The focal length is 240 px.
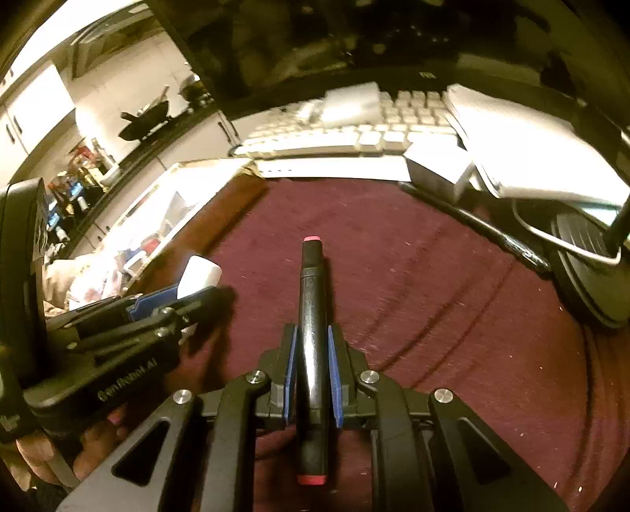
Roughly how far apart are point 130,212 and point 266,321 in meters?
0.346

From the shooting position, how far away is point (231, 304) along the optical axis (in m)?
0.176

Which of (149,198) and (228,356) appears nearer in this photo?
(228,356)

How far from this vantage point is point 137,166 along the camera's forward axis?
0.740 meters

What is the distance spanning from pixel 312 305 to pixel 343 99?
0.249 metres

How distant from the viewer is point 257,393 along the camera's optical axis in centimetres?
7.2

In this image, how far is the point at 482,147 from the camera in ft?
0.435

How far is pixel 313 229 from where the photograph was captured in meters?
0.195

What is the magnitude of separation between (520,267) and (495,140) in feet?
0.335

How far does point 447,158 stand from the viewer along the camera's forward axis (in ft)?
0.469

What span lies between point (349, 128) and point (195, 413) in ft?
0.878

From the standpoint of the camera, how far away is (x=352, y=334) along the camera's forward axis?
0.435 ft

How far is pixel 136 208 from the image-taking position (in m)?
0.325

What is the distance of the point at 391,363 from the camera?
115 mm

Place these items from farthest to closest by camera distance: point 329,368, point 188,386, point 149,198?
point 149,198 > point 188,386 > point 329,368

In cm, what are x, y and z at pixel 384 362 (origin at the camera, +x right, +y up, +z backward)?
(3.7, -5.0, -11.6)

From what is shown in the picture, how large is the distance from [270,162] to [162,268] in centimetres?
17.8

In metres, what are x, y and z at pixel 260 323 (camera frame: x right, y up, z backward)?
(-0.034, -0.037, -0.157)

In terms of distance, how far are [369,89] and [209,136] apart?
39.81 inches

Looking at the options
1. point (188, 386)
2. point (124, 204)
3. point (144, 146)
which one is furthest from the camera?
point (144, 146)

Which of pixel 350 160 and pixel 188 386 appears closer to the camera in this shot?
pixel 188 386

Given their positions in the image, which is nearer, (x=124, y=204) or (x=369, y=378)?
(x=369, y=378)

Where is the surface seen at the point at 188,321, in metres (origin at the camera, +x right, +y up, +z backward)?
(-0.074, -0.033, -0.130)
